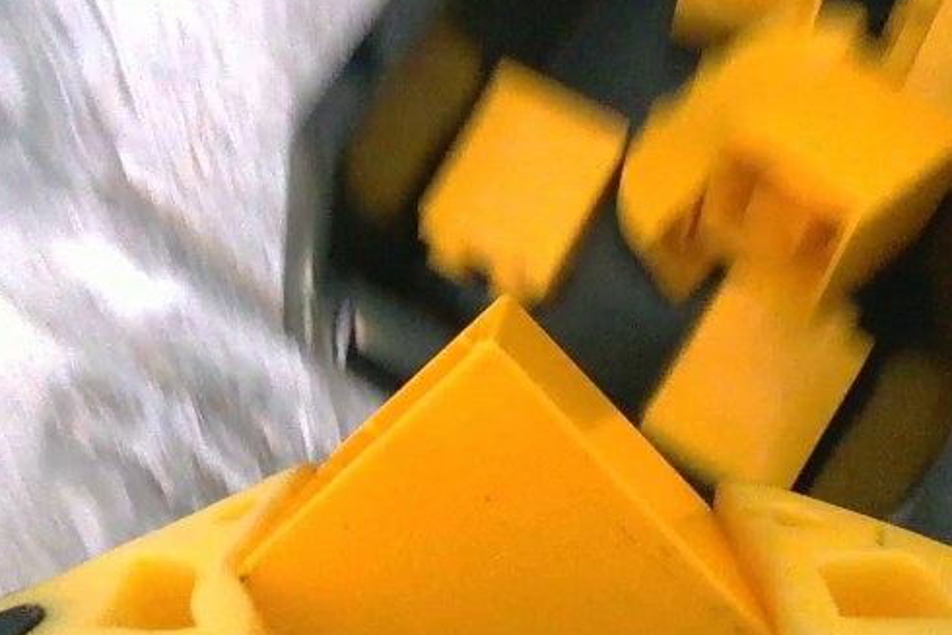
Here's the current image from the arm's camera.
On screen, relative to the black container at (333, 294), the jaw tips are lower.
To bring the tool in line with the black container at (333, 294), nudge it left.
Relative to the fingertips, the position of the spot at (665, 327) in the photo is higher.
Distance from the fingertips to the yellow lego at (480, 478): 32 millimeters.
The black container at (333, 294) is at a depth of 153 millimeters.
